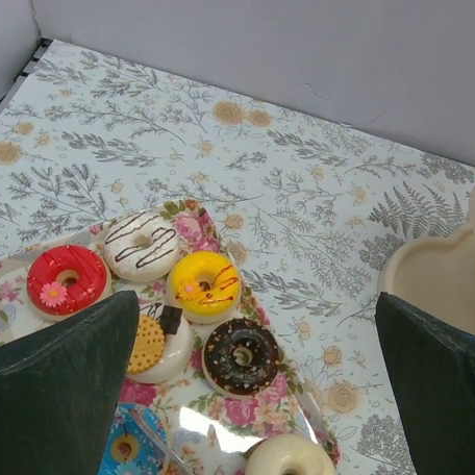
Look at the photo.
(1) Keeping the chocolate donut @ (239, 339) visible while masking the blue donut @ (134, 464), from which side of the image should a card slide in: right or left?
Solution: Left.
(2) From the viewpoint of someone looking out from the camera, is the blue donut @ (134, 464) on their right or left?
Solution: Left.
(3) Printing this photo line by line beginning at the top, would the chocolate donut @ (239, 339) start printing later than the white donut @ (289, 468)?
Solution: No.
